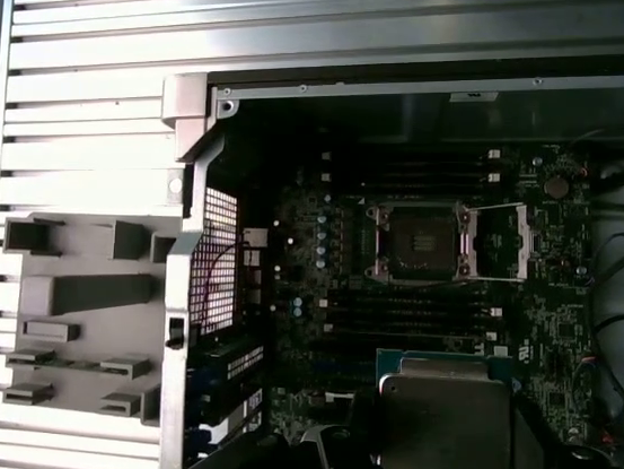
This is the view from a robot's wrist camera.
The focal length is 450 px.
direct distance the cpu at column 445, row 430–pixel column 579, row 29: 38.0cm.
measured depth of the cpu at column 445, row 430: 13.7cm.
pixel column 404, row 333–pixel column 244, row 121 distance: 20.9cm.
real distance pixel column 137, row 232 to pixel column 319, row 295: 17.8cm.
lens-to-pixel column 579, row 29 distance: 36.9cm.
